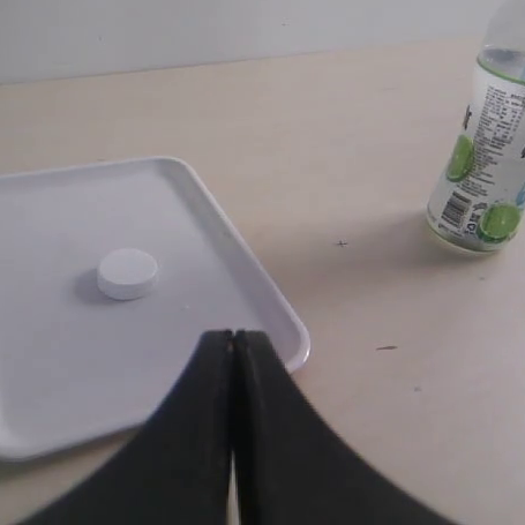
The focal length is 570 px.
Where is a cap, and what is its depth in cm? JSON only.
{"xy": [127, 272], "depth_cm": 37.9}
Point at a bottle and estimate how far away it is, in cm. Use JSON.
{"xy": [497, 144], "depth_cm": 39.6}
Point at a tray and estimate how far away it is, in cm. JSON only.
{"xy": [6, 433], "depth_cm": 29.2}
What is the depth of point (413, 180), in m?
0.531
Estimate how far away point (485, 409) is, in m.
0.329
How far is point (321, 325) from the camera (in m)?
0.371
